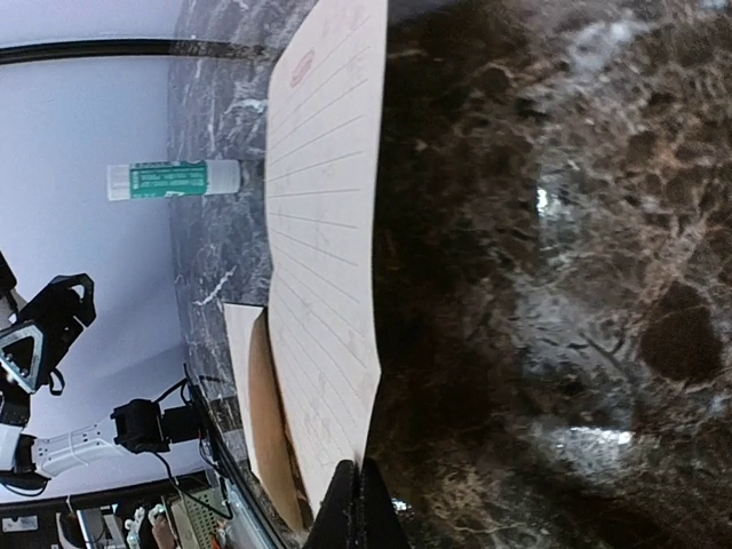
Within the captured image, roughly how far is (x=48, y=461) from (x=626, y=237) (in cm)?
78.0

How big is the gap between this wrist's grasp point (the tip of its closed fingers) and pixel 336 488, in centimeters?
1.8

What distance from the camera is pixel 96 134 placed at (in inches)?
26.35

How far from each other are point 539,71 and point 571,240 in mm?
36

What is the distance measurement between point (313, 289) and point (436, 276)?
57mm

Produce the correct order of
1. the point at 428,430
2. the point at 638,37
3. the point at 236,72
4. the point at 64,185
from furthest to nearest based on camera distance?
1. the point at 64,185
2. the point at 236,72
3. the point at 428,430
4. the point at 638,37

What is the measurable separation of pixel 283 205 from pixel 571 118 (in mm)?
134

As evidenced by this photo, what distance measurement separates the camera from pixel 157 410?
58.6 centimetres

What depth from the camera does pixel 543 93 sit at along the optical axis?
6.8 cm

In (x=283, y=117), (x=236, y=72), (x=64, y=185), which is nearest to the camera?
(x=283, y=117)

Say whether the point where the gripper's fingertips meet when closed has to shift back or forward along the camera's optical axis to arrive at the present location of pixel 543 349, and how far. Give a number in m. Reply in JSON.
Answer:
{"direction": "back", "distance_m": 0.018}

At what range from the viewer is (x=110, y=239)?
70.3 cm

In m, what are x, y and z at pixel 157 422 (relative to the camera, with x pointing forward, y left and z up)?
(0.569, 0.332, -0.246)

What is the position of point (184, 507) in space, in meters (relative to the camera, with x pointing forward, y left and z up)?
(0.764, 0.408, -0.553)

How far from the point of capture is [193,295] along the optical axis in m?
0.499

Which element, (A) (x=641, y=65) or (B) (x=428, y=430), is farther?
(B) (x=428, y=430)

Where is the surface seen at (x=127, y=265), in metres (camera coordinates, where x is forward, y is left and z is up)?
(0.724, 0.475, 0.020)

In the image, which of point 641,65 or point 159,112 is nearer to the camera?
point 641,65

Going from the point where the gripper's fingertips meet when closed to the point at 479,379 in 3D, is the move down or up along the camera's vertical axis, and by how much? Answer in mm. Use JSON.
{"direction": "up", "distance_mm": 26}

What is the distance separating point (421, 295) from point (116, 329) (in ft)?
2.647

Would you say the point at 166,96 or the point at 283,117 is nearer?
the point at 283,117

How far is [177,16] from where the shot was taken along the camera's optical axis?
616 mm

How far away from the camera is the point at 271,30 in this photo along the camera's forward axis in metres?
0.185

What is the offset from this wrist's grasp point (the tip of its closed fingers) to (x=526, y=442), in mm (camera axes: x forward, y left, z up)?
(-13, -40, 13)

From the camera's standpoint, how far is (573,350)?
0.228 ft

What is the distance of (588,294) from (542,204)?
2.0 centimetres

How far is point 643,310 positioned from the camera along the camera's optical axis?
5.6 centimetres
